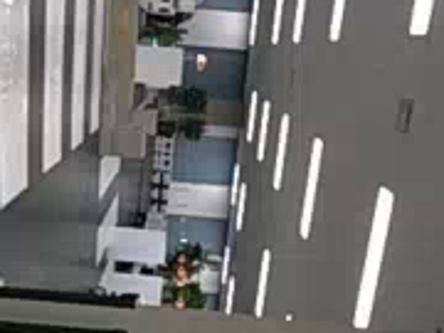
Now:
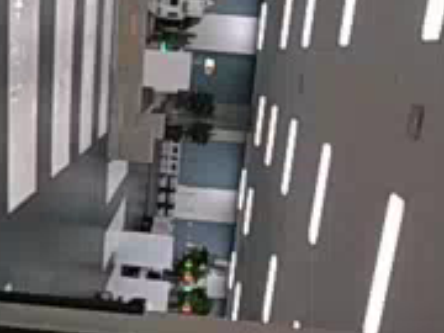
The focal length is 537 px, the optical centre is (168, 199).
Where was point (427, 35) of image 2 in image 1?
[415, 30]
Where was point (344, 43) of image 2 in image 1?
[334, 38]
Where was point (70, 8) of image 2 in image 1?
[60, 4]
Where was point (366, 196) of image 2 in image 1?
[357, 191]
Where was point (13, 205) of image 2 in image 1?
[5, 201]
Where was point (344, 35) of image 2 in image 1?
[334, 30]
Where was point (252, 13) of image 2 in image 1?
[244, 8]
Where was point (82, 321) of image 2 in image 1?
[75, 316]
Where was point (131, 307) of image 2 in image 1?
[124, 301]
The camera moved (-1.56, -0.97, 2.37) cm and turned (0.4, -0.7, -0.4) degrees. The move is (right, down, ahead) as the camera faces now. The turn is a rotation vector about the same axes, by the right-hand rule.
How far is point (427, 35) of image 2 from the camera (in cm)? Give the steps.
Match in image 1: (415, 30)
Lens distortion: small
Without the rotation = (415, 30) rotated by (-0.4, 0.7, 0.4) degrees = (424, 35)
Shift in x = 424 - 427 = -3 px, too small to triangulate
Depth ≈ 381.1 cm
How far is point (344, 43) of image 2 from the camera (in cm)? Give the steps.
Match in image 1: (334, 38)
Lens distortion: small
Without the rotation = (334, 38) rotated by (-0.4, 0.7, 0.4) degrees = (342, 43)
Shift in x = 342 - 344 = -2 px, too small to triangulate
Depth ≈ 614.5 cm
